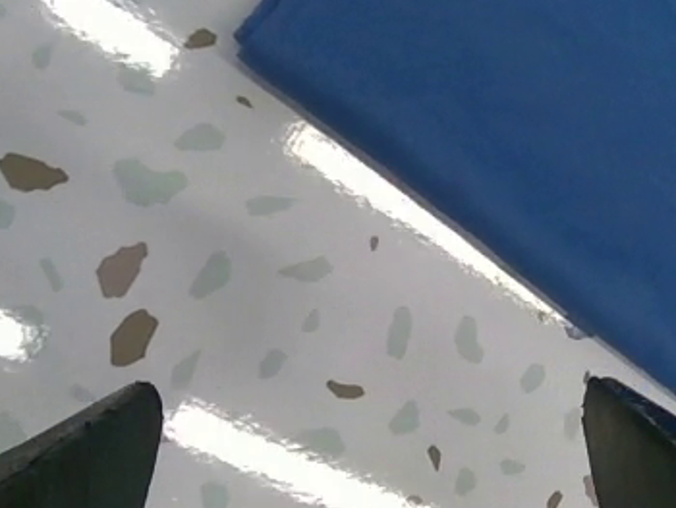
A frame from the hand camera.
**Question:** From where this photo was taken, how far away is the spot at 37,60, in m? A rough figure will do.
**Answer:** The spot at 37,60 sits about 0.24 metres away.

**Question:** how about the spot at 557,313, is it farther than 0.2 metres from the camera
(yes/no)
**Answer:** yes

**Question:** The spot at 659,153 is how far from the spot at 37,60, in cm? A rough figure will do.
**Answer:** It comes to 22 centimetres.

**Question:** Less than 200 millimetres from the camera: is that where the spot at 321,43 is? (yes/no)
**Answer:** no

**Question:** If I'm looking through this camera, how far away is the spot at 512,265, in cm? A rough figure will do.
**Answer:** Its depth is about 27 centimetres.

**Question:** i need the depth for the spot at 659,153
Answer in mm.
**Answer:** 280 millimetres from the camera.

